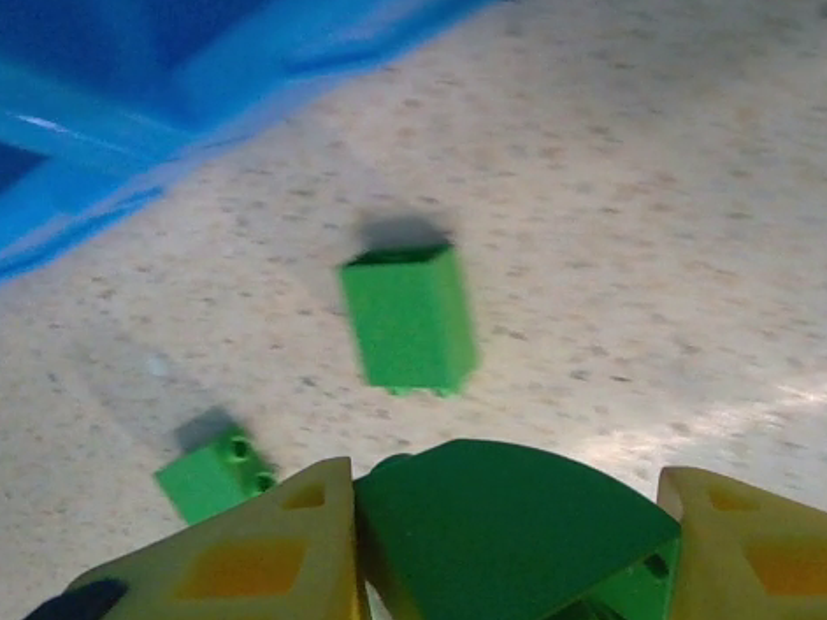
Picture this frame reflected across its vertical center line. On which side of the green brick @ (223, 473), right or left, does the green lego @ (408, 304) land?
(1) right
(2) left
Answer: 2
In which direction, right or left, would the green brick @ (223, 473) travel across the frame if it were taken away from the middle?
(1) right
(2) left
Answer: 2
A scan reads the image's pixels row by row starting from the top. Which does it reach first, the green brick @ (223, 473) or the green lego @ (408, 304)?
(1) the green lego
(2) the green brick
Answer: 1
